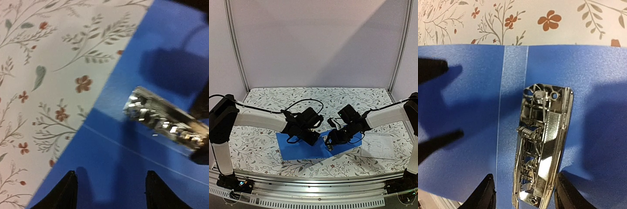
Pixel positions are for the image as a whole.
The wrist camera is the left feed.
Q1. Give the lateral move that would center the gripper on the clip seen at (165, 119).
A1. Around 4.7 cm to the right.

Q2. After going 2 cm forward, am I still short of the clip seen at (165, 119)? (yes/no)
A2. yes

